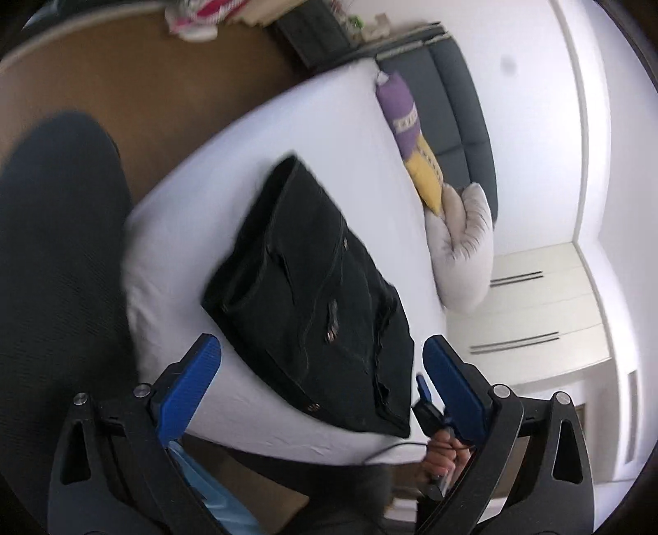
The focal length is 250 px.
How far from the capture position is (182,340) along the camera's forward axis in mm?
181

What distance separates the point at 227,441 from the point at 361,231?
47.9 cm

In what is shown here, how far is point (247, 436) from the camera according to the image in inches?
8.27

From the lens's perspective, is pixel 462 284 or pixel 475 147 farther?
pixel 475 147

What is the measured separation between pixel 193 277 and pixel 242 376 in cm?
10.5

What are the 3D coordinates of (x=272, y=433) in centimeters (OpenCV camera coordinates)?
(-5.7, 17.9, 23.8)

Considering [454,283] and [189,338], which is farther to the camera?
[454,283]

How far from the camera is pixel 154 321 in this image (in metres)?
0.164

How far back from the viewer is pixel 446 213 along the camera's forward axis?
165.1 centimetres

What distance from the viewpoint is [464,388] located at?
3.00 inches

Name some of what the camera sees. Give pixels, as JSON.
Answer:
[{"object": "white bed", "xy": [321, 136]}]

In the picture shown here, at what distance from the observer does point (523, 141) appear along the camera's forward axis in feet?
5.418

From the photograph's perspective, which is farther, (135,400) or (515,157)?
(515,157)

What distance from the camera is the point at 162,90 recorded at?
77.5 cm

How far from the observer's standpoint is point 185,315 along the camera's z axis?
0.189 metres

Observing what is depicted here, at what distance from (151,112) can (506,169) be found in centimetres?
284.8

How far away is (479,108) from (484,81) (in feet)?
0.900

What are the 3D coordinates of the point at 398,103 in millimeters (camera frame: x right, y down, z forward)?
(423, -955, 1196)
